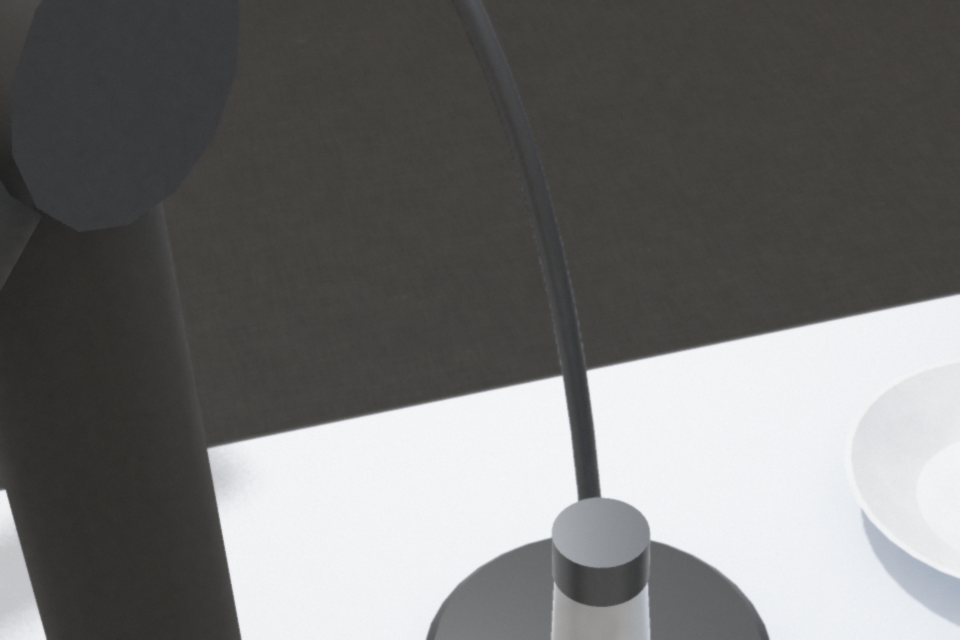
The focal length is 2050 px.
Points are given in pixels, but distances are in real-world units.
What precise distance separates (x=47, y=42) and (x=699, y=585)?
1.849ft

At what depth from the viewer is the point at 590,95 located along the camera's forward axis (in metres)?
2.44

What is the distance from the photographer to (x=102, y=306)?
0.45 meters

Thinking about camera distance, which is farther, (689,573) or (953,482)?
(953,482)

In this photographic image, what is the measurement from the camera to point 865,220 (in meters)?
2.23

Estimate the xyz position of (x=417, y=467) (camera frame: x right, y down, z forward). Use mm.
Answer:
(-30, 71, 985)

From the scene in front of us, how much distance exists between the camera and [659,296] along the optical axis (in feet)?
7.03

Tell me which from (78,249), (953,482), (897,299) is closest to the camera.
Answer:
(78,249)

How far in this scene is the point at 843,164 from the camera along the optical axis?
2.31m

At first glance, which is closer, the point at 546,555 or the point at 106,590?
the point at 106,590

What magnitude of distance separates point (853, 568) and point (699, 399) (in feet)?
0.43

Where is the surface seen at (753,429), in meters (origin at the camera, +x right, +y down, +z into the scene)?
(0.133, 0.053, 0.997)

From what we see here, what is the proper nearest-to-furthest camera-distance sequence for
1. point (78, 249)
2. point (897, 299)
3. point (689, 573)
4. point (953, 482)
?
1. point (78, 249)
2. point (689, 573)
3. point (953, 482)
4. point (897, 299)

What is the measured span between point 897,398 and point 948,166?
1381 millimetres

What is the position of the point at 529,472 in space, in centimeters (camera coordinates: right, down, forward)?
(2.4, 7.3, 97.9)

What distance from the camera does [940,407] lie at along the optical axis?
98.5cm

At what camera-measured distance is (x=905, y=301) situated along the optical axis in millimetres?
2120

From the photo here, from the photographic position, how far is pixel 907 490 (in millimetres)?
952

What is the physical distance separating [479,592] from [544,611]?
1.20 inches

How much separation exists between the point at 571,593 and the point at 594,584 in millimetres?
10

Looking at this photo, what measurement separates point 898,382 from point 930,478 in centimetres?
5.1

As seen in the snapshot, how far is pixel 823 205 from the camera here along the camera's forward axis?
2255mm

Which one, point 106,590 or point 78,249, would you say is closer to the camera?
point 78,249
